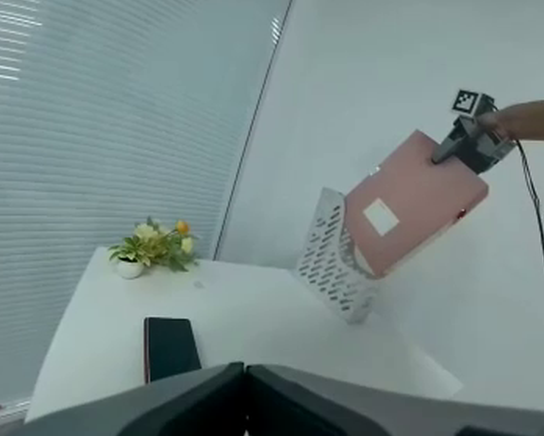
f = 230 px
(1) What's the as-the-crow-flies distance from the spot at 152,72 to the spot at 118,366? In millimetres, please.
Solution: 759 mm
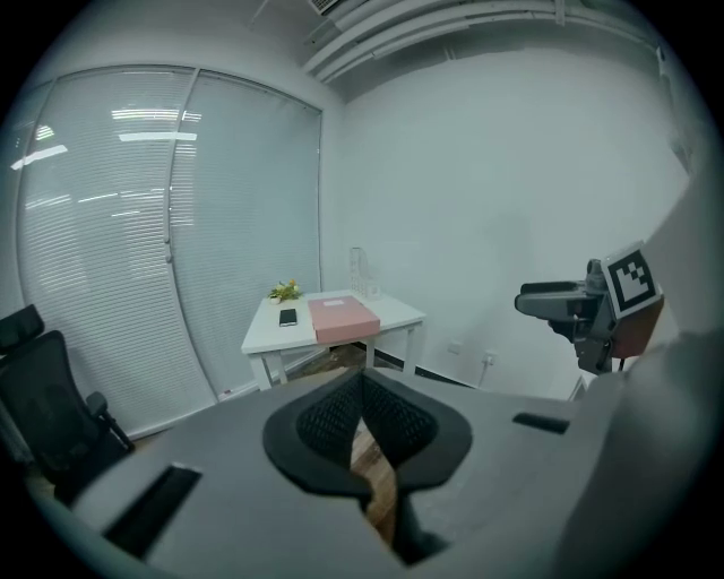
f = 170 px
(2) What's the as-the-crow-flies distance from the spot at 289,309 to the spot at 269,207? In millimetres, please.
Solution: 791 mm
